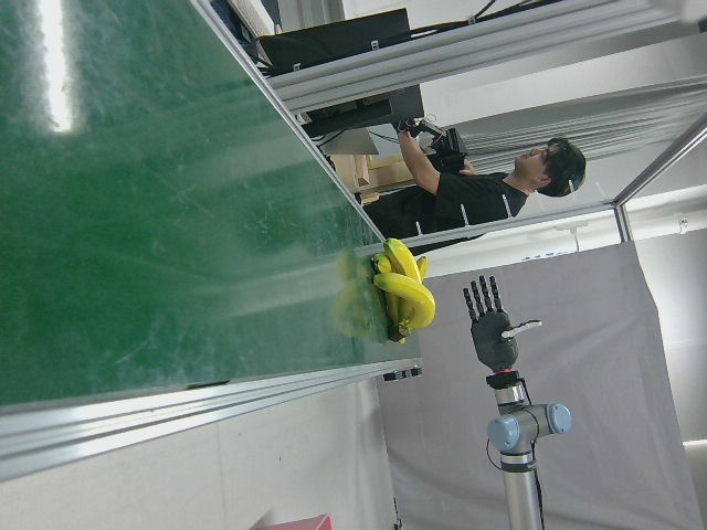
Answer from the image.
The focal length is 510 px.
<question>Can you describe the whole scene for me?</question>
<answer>The view is turned on its side and shows a shiny green tabletop with a metal frame around it and some bananas near its far edge. Beyond it, a robot arm with a black, human-like hand stands in front of a grey backdrop. A person in dark clothes is on the other side of the frame, holding some black equipment.</answer>
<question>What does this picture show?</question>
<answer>It shows a sideways view of a green work surface with yellow bananas on it, a robot arm with a dark hand, and a person standing nearby.</answer>
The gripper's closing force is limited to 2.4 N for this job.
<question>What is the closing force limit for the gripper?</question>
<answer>The gripper's closing force is limited to 2.4 N.</answer>
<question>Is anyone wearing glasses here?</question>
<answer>Yes, the person in the black shirt is wearing glasses.</answer>
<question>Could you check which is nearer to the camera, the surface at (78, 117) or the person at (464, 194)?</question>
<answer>surface at (78, 117)</answer>
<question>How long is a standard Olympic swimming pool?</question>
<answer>A standard Olympic swimming pool is 50 metres long.</answer>
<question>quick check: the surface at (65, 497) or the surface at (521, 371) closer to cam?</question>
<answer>surface at (65, 497)</answer>
